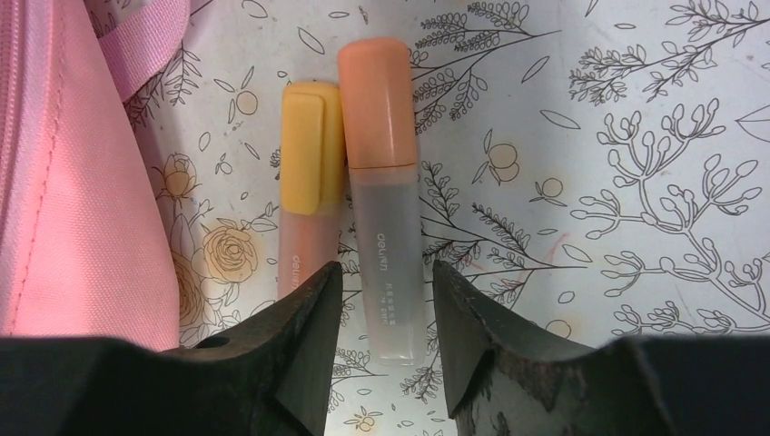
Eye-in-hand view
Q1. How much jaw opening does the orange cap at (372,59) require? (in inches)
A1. about 0.9 inches

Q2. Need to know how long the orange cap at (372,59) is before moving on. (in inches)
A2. about 1.6 inches

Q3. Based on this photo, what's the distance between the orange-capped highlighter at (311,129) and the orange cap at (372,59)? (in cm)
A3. about 3.0 centimetres

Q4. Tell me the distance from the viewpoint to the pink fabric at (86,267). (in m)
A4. about 0.128 metres

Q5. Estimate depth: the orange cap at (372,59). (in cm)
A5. about 12.4 centimetres

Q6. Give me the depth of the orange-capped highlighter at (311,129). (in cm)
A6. about 13.1 centimetres

